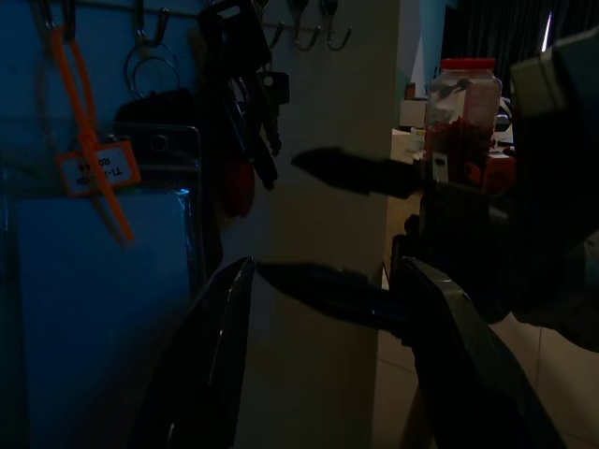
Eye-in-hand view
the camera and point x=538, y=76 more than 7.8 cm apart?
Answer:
Yep
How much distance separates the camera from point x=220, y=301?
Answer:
8.2 cm
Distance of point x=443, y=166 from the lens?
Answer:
17.9 cm
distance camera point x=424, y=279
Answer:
9.0 cm
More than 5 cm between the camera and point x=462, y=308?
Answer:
Yep
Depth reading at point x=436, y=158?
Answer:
18.6 cm
